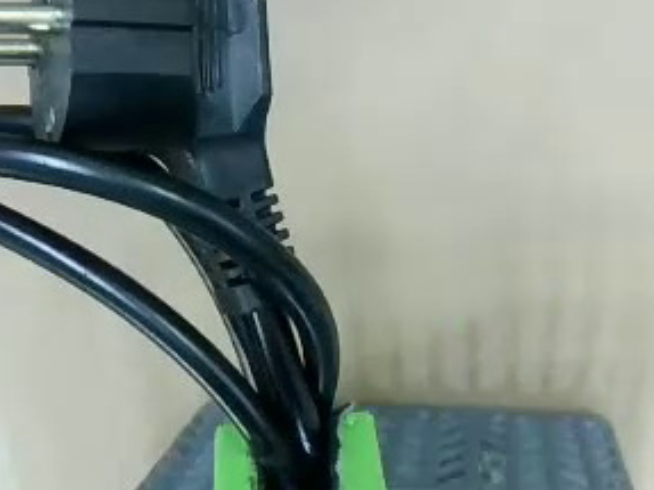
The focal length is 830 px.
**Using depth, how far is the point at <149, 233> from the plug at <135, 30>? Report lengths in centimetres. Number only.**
25.3

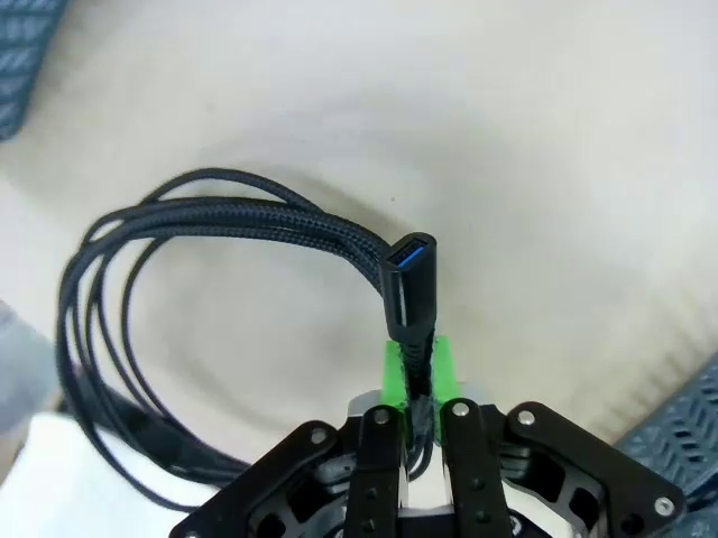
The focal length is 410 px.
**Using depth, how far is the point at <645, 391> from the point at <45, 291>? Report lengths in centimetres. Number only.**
40.5

